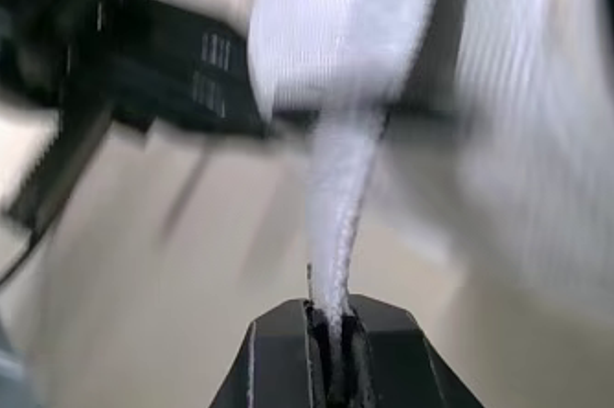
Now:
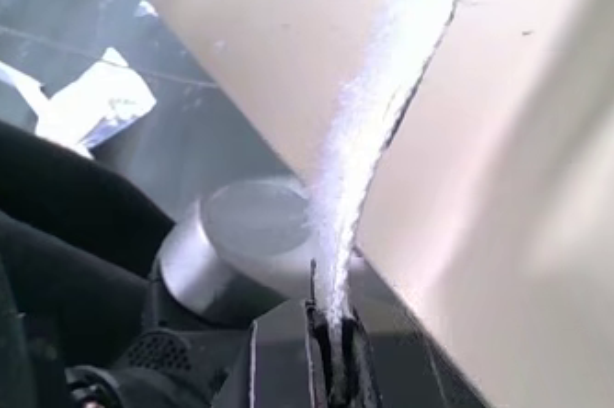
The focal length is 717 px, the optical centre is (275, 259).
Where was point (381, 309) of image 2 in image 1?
on the gripper
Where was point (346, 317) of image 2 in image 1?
on the gripper
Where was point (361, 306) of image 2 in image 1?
on the gripper
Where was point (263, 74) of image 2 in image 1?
out of view
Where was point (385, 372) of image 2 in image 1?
on the gripper
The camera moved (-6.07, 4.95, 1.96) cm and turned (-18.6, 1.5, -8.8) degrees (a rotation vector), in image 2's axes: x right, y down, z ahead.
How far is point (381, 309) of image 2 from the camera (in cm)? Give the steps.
Same point in image 1: it moves with the camera, so can't triangulate
Estimated depth: about 8.7 cm
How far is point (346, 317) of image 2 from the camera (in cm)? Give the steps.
Same point in image 1: it moves with the camera, so can't triangulate
Estimated depth: about 8.7 cm
